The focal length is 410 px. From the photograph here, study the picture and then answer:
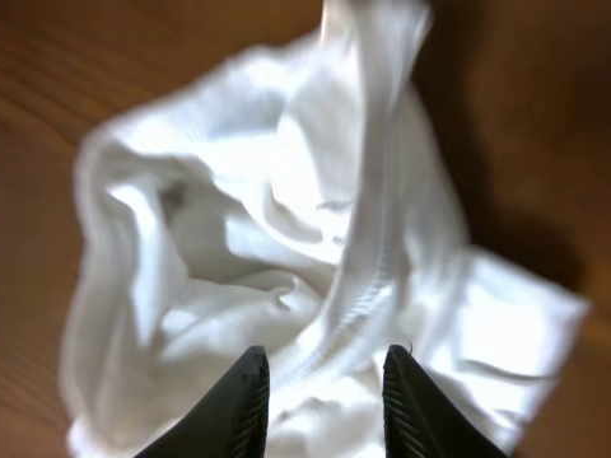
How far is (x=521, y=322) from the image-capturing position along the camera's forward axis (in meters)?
0.168

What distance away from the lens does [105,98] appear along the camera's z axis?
26.2 cm

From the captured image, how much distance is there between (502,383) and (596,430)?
0.183ft

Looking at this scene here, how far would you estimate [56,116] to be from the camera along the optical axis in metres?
0.275

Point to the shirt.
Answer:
[307,256]

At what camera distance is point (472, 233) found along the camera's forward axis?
0.195 metres

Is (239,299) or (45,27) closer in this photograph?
(239,299)

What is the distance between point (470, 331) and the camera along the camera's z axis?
17.4 cm

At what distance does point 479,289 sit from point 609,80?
11.0 cm

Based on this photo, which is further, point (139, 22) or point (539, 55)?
point (139, 22)

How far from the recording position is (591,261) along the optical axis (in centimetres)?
17.9

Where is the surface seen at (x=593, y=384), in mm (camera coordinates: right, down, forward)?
(132, 71, 181)

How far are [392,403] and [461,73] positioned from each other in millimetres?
167

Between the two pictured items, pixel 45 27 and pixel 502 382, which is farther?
pixel 45 27

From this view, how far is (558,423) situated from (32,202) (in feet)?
1.098

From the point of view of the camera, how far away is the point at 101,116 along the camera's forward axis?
264mm

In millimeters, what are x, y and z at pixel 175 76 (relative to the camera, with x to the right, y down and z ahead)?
(-76, -89, 245)

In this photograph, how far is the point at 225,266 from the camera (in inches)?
7.94
